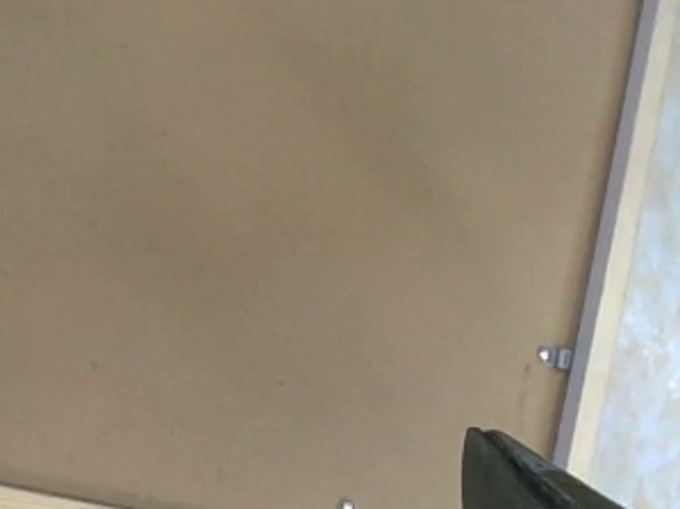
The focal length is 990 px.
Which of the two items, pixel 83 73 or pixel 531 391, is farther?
pixel 531 391

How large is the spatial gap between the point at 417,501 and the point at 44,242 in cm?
17.3

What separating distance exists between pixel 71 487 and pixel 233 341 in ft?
0.233

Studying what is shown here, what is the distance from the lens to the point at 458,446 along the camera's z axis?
381 mm

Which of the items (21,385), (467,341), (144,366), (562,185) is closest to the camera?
(21,385)

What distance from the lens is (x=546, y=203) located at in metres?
0.416

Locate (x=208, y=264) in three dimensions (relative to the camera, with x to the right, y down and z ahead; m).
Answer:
(-0.043, 0.003, 0.315)

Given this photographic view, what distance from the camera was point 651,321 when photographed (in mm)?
458

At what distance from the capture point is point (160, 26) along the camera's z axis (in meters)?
0.308

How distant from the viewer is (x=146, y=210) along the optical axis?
302 millimetres

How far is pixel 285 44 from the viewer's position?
1.109 feet

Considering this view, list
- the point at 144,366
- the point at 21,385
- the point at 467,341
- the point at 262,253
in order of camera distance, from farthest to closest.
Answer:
the point at 467,341, the point at 262,253, the point at 144,366, the point at 21,385

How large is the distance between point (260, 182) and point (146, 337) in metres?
0.066

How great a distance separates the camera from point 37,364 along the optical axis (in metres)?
0.277

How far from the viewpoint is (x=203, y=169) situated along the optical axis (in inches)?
12.43

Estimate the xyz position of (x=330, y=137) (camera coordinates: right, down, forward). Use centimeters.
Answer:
(-0.4, -4.0, 34.9)

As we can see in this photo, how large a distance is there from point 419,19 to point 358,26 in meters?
0.030

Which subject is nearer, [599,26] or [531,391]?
[531,391]

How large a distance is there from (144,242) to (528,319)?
0.174 meters

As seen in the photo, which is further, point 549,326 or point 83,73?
point 549,326

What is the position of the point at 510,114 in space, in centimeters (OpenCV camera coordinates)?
(6.5, -5.4, 40.5)

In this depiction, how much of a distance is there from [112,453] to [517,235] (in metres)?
0.192

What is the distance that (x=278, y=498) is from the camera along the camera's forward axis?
0.329 m
